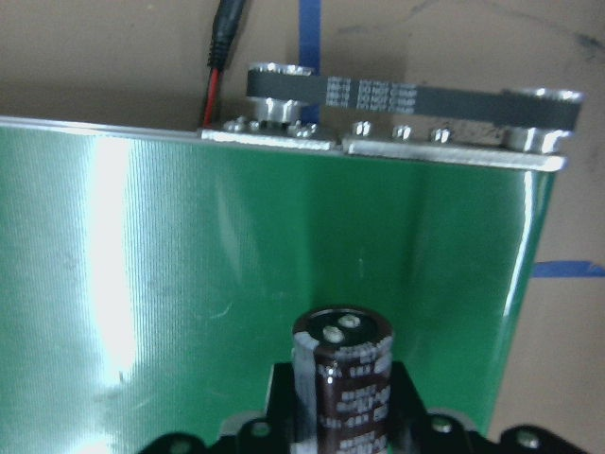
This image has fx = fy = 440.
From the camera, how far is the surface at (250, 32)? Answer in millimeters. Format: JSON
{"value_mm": 204}
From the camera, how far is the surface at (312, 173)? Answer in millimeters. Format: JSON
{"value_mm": 152}
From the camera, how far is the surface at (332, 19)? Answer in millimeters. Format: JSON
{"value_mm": 203}
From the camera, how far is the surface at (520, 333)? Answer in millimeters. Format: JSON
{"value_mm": 252}
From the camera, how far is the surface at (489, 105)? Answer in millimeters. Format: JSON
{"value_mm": 149}
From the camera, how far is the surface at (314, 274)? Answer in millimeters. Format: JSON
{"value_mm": 164}
